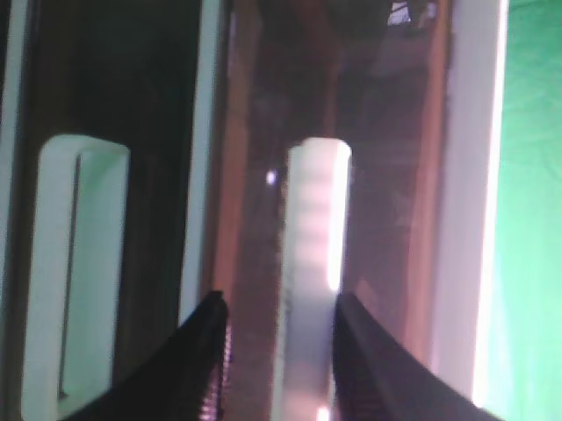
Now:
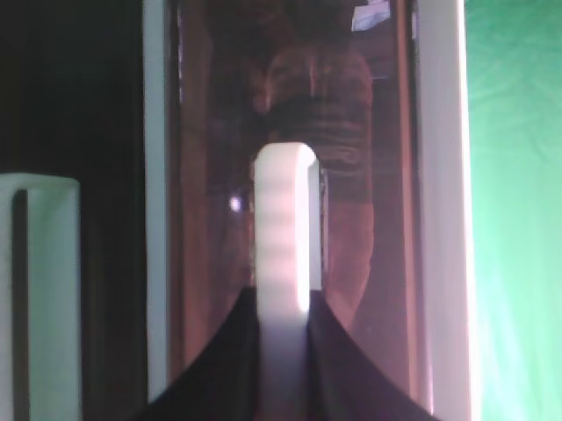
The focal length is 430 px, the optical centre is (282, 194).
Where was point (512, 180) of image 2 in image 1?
[519, 192]
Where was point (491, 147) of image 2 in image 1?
[503, 159]
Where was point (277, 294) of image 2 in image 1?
moved
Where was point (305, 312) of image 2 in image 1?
moved
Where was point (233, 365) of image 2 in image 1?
on the gripper
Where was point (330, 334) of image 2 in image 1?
on the gripper
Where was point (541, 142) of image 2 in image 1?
[551, 160]
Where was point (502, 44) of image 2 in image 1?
[528, 62]
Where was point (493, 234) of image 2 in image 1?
[494, 241]
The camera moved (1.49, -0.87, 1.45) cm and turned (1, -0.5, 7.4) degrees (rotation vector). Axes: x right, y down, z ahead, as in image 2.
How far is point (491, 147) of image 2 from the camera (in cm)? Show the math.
Match in image 1: (503, 159)
Lens distortion: small
With the camera's turn undone = (503, 159) rotated by (-1, 0.5, -7.4) degrees = (501, 138)
Disparity in x = 501 - 491 = 10 px
Pixels from centre = 501 - 282 = 219 px
Depth = (focal length * move right - pixels from centre * move ahead) / disparity = (430 * 1.49 - 219 * 1.45) / 10 = (640.7 - 317.55) / 10 = 323.15 / 10 = 32.3 cm
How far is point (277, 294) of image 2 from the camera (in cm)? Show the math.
Match in image 1: it moved, so can't triangulate
Estimated depth: about 9.9 cm
